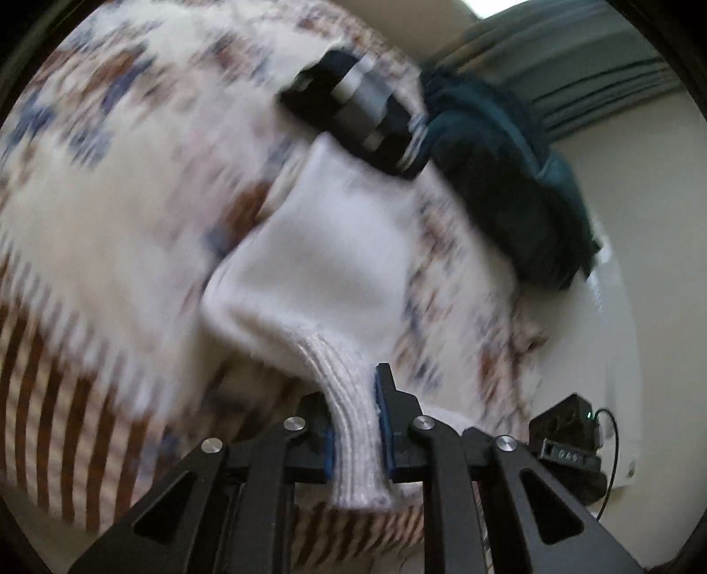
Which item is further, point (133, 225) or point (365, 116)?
point (365, 116)

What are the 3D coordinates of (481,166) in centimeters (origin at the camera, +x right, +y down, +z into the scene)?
(32.2, -34.8, 59.6)

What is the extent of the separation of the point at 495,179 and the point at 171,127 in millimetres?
698

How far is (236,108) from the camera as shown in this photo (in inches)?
9.00

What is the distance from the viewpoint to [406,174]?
0.41 m

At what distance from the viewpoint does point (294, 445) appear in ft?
0.24

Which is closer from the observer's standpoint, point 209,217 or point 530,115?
point 209,217

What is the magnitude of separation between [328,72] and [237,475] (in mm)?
450

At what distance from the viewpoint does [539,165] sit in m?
0.56

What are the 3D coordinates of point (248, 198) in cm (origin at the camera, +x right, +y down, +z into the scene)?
(-10.5, -9.4, 22.6)

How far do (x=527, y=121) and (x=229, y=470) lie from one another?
1072 millimetres

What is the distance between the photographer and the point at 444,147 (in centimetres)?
60.6

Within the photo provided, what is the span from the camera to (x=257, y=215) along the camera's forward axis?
23.1cm

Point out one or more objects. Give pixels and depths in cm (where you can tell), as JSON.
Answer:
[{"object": "white knit garment", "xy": [327, 261]}, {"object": "dark teal garment", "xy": [522, 176], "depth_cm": 55.7}, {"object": "patterned cloth", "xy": [110, 198]}, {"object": "cable", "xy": [616, 450]}]

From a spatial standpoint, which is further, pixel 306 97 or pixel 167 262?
pixel 306 97

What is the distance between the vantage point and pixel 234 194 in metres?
0.22

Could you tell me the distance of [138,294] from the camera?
0.14m

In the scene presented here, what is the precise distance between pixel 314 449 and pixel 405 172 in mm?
435
